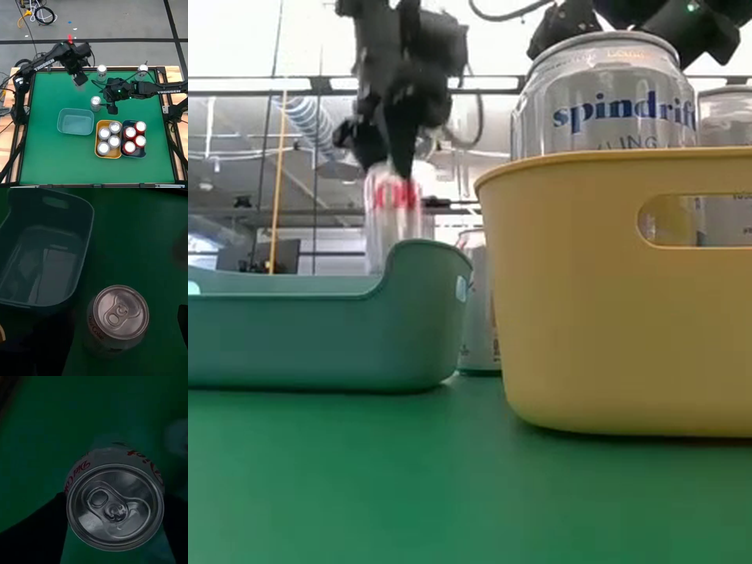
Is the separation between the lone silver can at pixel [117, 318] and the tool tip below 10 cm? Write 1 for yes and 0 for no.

1

